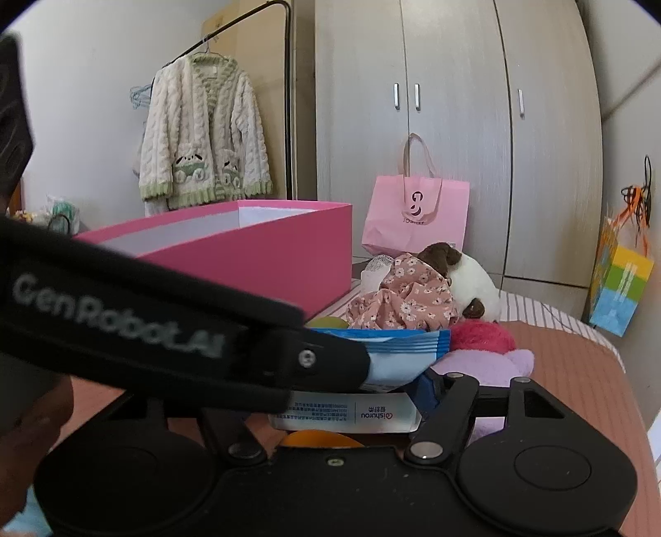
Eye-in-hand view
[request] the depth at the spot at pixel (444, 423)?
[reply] The camera is 6.8cm from the spot at pixel (444, 423).
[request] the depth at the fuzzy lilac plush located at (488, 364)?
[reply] The camera is 17.8cm from the fuzzy lilac plush located at (488, 364).
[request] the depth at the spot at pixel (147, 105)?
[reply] The camera is 114.6cm from the spot at pixel (147, 105).
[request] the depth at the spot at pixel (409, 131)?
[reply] The camera is 90.8cm from the spot at pixel (409, 131).
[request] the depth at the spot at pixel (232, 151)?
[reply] The camera is 111.0cm from the spot at pixel (232, 151).
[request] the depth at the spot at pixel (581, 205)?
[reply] The camera is 73.7cm from the spot at pixel (581, 205).
